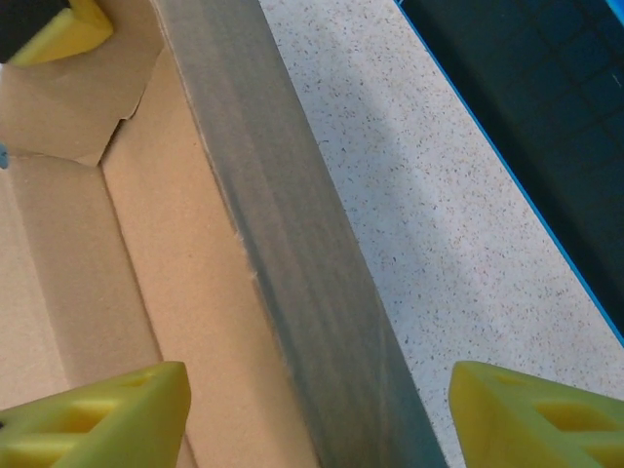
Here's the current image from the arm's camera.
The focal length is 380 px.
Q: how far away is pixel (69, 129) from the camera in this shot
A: 202 mm
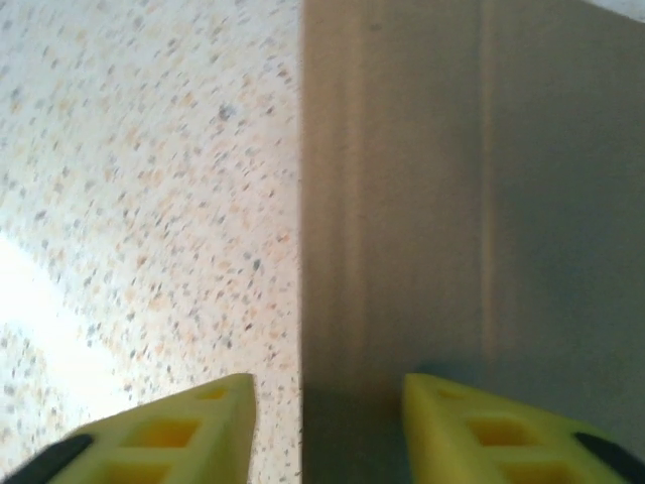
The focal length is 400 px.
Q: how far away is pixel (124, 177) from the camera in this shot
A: 177 mm
